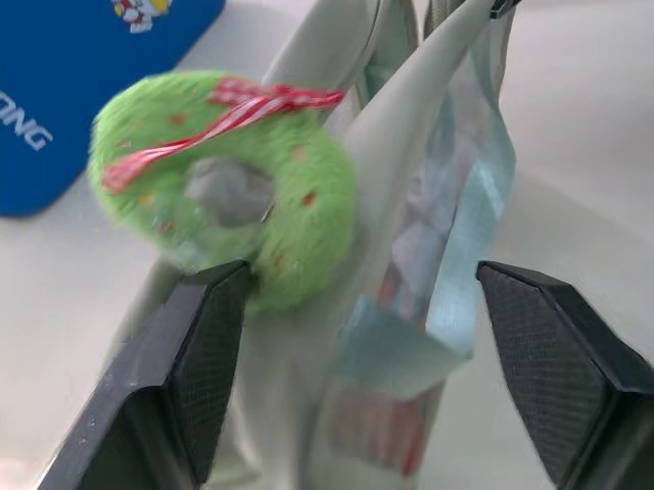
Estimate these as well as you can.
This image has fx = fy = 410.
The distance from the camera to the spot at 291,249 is 9.3 cm.
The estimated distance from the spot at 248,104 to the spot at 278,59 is 6.1 cm.
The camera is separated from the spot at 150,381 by 5.7 cm.
